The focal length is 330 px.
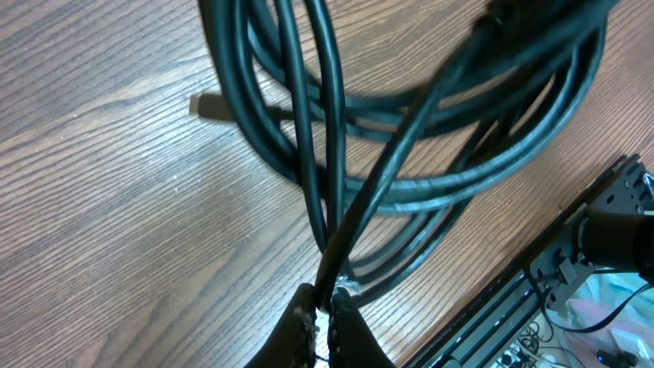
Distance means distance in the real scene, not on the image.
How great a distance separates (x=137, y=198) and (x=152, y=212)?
0.016m

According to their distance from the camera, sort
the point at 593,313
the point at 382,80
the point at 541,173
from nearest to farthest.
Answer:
the point at 382,80 → the point at 541,173 → the point at 593,313

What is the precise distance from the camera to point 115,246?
0.269 m

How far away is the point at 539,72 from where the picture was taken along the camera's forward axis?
0.101 metres

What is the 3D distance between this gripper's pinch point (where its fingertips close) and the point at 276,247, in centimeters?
22.1

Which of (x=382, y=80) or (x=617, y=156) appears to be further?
(x=617, y=156)

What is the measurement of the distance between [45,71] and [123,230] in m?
0.138

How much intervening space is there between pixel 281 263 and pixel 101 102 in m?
0.204

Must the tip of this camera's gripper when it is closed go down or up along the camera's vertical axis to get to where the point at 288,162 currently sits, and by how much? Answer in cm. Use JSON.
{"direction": "up", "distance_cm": 4.1}

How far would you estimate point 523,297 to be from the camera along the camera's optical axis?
1.241 ft

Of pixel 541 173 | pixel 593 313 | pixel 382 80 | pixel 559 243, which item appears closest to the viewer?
pixel 382 80

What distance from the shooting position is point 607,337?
1.318 metres

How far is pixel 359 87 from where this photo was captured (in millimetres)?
341

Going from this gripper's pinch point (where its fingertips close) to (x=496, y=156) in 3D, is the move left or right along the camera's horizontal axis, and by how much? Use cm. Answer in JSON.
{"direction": "right", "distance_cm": 6.0}

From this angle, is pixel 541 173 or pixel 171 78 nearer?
pixel 171 78

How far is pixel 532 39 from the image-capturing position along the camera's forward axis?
9.5 centimetres

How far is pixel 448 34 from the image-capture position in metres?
0.377

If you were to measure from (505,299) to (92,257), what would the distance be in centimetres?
40.9

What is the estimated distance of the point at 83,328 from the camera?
260 mm

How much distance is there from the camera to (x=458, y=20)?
1.254ft

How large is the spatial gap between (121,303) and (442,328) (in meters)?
0.318

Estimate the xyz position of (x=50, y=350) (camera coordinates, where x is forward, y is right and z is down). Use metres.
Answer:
(0.253, -0.213, 0.127)

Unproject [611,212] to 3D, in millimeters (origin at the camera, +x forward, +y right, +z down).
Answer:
(412, 355, 35)

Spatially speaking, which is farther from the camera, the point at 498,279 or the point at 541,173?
the point at 541,173

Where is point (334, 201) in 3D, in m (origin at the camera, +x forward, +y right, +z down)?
(0.111, 0.002, 0.006)

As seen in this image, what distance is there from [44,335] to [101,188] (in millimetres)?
119

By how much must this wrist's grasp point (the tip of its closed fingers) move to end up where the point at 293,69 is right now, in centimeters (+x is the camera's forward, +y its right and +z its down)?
(0.4, -0.9, -6.8)
